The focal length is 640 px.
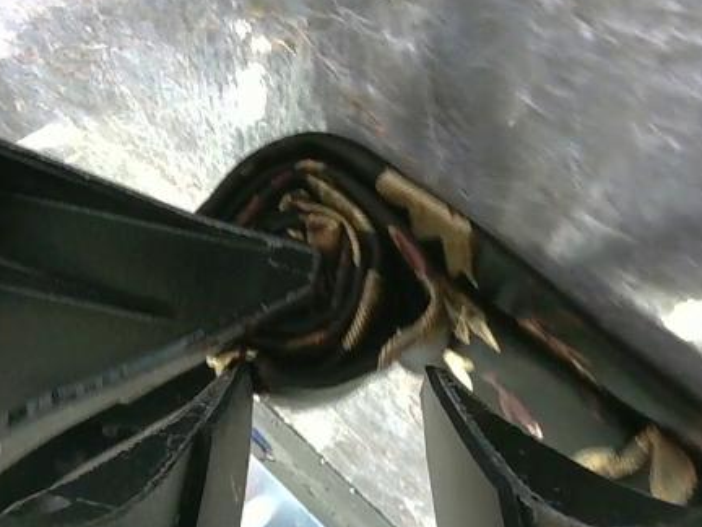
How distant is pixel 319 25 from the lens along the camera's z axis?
13.8 centimetres

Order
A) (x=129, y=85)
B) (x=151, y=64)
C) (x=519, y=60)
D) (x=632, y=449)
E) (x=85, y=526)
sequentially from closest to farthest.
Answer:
(x=85, y=526) < (x=519, y=60) < (x=632, y=449) < (x=151, y=64) < (x=129, y=85)

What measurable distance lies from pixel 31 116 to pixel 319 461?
9.75 inches

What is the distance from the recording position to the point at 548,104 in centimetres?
10.9

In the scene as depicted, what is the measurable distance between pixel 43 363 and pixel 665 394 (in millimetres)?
125

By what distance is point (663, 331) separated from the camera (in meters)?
0.120

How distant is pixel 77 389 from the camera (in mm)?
122

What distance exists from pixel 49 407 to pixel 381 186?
0.085m

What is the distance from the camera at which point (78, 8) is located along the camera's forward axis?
220 millimetres

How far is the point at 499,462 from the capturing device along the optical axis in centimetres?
8.9

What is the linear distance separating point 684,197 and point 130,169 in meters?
0.238

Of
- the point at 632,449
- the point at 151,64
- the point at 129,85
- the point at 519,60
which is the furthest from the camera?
the point at 129,85

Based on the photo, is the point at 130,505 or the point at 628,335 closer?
the point at 130,505

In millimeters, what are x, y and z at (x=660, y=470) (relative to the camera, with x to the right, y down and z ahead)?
(62, 41, 124)

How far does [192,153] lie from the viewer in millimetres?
225

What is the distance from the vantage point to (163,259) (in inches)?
5.61

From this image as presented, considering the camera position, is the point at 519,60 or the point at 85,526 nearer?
the point at 85,526

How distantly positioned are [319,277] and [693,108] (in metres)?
0.085

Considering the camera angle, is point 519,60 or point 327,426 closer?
point 519,60

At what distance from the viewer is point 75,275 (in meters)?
0.134

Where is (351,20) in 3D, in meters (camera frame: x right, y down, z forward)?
(0.000, -0.049, 0.130)

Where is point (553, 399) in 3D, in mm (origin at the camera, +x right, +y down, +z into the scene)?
(46, 31, 142)
